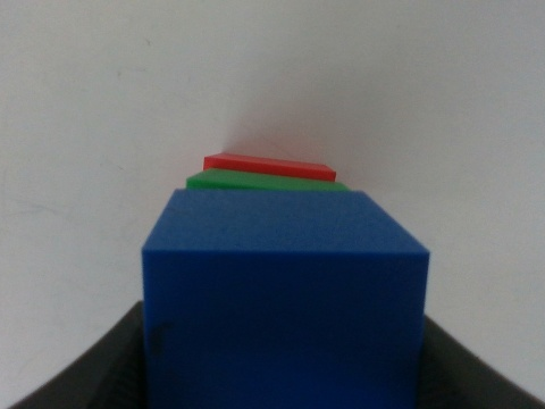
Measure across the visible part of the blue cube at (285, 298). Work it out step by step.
Real span ≈ 5.0 cm
Edge pixels: (143, 298), (424, 298)
Span in pixels = 424 - 143 = 281 px
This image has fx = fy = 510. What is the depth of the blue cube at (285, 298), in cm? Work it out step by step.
Distance from the camera = focal length * real span / span in pixels = 510 * 5.0 / 281 = 9.1 cm
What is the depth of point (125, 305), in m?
0.243
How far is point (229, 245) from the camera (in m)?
0.087
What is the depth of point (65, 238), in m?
0.242
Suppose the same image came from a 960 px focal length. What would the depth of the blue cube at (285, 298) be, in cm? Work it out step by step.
Distance from the camera = focal length * real span / span in pixels = 960 * 5.0 / 281 = 17.1 cm
